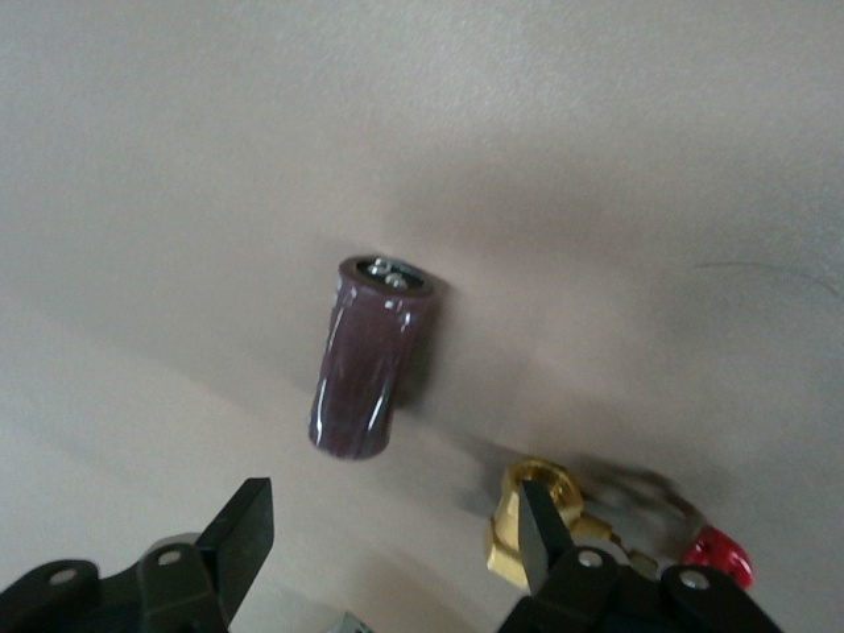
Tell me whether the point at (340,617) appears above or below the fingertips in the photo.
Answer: below
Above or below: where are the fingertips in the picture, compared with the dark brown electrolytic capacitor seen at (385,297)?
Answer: below
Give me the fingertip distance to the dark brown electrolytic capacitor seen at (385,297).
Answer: approx. 72 millimetres
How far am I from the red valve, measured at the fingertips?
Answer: approx. 94 millimetres
